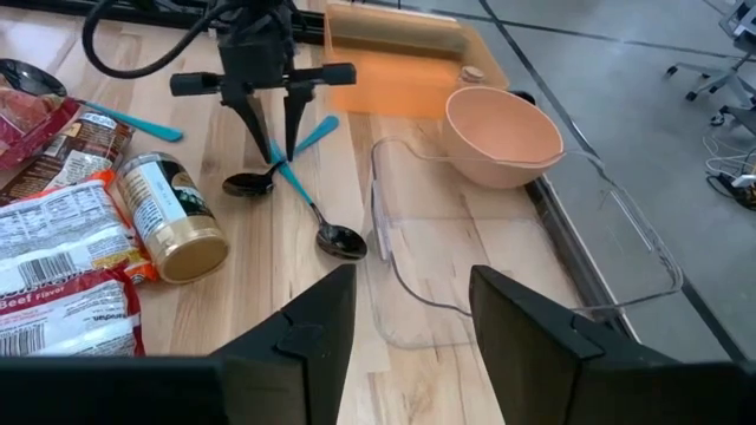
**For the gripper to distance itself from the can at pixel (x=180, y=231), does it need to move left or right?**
Right.

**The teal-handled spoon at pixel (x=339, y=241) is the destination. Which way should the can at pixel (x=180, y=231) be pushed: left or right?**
Right.

